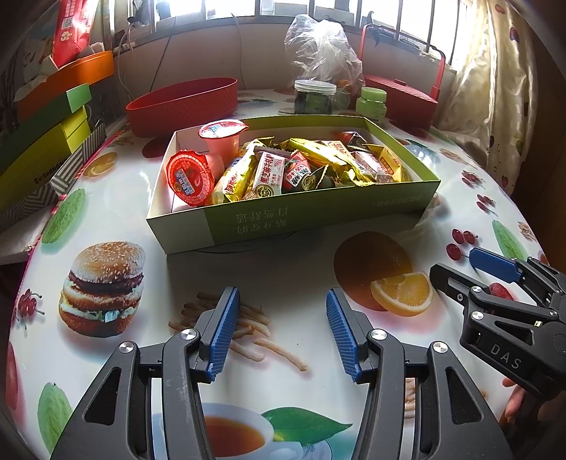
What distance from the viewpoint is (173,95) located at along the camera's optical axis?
368mm

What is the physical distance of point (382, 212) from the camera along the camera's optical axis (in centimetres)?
17.1

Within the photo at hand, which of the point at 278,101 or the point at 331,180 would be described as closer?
the point at 331,180

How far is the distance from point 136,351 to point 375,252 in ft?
0.519

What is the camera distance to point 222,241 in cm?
14.6

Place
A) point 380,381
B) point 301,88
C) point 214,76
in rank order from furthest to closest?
point 214,76 > point 301,88 > point 380,381

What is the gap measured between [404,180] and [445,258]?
0.084m

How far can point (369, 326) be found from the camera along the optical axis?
0.082 meters

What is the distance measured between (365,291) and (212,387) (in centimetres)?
11.1

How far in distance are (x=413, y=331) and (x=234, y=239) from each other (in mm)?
137

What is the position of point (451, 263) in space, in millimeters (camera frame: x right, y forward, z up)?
(148, 147, -22)

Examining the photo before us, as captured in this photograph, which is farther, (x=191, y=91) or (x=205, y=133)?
(x=191, y=91)

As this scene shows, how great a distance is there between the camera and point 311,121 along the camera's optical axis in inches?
9.44

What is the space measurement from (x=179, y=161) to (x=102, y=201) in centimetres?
12.2

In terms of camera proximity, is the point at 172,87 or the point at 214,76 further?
the point at 214,76

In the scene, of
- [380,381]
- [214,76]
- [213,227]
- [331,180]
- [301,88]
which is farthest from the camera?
[214,76]

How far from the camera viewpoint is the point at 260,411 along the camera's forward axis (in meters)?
0.086

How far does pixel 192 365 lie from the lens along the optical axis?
0.063m

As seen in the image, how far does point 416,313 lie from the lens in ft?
0.399

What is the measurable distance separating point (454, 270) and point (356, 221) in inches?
3.47

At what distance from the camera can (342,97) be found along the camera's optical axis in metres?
0.366

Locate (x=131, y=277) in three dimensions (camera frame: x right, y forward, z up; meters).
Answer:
(-0.109, 0.130, -0.028)

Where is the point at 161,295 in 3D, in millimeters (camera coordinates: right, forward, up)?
(-79, 125, -38)
